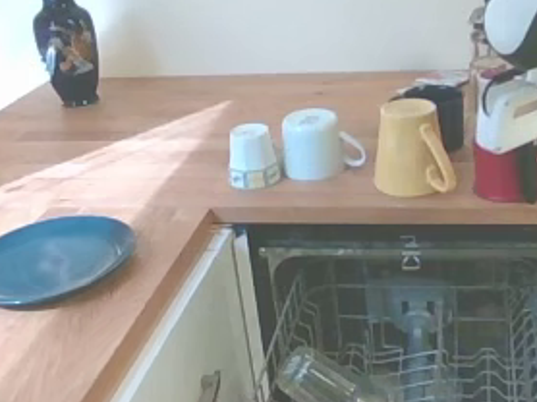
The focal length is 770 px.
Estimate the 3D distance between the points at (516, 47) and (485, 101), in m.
0.13
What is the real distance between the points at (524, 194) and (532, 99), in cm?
14.8
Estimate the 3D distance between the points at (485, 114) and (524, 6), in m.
0.18
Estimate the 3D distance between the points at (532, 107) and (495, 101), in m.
0.06
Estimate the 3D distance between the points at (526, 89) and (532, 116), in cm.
4.0
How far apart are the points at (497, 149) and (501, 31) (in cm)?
18.0
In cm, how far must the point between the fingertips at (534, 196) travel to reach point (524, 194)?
1.5
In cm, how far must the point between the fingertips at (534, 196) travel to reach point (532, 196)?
1.6
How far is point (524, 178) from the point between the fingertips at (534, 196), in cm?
3.5
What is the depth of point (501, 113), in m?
0.90
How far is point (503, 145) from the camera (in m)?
0.92
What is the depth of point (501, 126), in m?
0.91
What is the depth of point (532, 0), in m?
0.75
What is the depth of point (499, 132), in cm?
91.1
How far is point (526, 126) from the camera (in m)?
0.94
